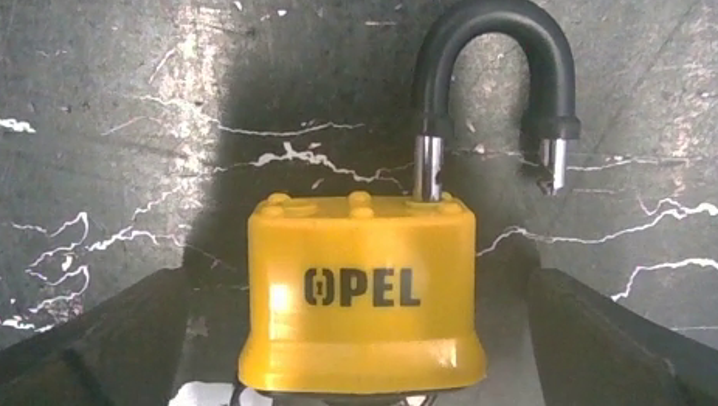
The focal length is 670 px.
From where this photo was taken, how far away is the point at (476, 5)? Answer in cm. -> 13.4
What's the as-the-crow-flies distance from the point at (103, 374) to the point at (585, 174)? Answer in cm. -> 10.3
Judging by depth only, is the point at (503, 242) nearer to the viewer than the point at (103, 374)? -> No
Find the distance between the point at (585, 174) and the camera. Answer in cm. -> 14.6
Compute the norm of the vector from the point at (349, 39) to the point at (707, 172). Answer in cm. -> 8.3
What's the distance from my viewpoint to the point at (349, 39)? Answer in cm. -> 14.0
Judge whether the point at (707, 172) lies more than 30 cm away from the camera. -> No
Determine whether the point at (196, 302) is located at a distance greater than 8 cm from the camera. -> Yes
